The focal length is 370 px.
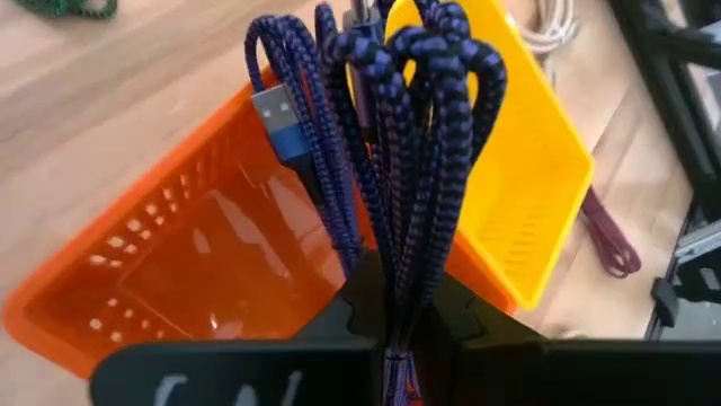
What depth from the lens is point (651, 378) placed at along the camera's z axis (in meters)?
0.04

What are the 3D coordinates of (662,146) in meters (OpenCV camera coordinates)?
(0.375, -0.076, 0.452)

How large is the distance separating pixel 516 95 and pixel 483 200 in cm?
7.3

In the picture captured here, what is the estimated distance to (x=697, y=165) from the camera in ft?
1.51

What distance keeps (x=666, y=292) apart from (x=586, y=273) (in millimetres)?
141

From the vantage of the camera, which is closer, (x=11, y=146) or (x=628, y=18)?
(x=11, y=146)

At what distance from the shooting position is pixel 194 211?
0.559 feet

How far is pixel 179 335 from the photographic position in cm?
16.3

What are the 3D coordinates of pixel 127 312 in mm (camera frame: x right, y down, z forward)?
(-99, 45, 152)

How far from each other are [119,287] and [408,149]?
151mm

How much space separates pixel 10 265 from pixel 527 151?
26.9cm

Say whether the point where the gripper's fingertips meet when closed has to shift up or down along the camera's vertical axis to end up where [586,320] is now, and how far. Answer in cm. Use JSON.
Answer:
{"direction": "down", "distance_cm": 8.7}

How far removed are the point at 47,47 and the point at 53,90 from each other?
18mm

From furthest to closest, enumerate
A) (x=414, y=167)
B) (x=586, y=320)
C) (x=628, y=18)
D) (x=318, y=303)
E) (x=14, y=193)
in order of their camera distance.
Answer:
(x=628, y=18)
(x=586, y=320)
(x=318, y=303)
(x=14, y=193)
(x=414, y=167)

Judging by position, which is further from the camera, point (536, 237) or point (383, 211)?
point (536, 237)

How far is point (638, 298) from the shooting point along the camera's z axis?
390 mm

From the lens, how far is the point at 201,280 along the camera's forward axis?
170 millimetres

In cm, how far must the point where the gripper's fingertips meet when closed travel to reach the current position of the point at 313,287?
9.8

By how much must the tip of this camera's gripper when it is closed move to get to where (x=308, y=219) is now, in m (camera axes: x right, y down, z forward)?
(-0.040, -0.012, 0.088)

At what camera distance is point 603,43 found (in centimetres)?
39.3

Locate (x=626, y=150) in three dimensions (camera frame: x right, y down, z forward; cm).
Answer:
(29.4, -6.2, 40.4)

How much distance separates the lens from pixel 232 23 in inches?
7.47

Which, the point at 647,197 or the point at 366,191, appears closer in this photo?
the point at 366,191

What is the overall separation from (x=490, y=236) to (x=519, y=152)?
0.06 m

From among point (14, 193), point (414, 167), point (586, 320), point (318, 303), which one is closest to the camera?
point (414, 167)

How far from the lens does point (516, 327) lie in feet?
0.21

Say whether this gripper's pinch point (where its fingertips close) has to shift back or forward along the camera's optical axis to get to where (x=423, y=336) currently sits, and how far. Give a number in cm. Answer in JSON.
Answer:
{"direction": "back", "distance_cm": 3.0}
